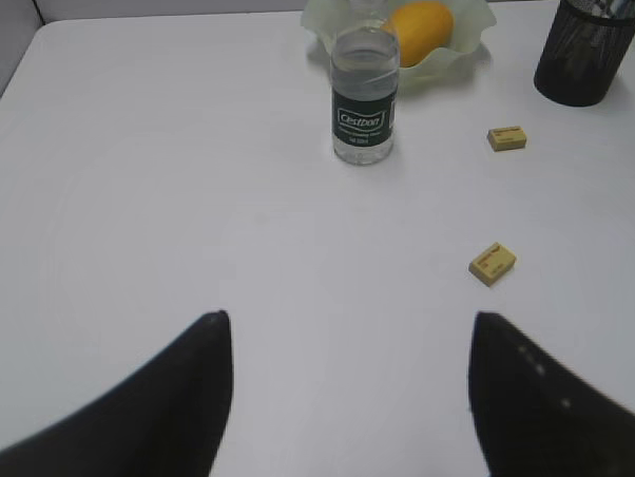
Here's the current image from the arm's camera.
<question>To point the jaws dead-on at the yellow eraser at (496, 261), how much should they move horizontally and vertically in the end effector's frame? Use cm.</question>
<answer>Shift 11.5 cm right and 10.1 cm down.</answer>
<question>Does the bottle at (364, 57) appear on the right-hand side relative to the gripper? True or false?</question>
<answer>true</answer>
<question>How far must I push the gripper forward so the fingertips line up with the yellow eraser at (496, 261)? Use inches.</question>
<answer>10.1 in in the pointing direction.</answer>
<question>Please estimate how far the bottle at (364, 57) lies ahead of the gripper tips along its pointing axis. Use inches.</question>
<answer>The bottle at (364, 57) is 12.7 in ahead.</answer>
